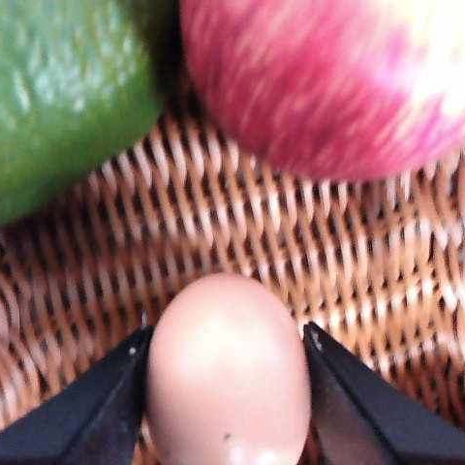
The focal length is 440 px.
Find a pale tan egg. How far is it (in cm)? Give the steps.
Position in the image: (229, 397)
Endpoints: (148, 369), (307, 369)
Apparent span = 307 - 148 = 159 px
Actual span: about 3.8 cm
Distance = focal length * actual span / apparent span = 440 * 3.8 / 159 = 10.5 cm
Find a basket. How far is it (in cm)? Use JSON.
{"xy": [407, 263], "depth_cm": 13.8}
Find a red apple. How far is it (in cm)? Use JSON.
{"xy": [338, 89], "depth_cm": 6.4}
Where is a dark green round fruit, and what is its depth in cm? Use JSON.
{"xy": [32, 89], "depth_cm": 7.8}
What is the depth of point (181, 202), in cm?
13.1
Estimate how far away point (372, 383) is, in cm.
9.1
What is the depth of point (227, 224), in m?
0.133
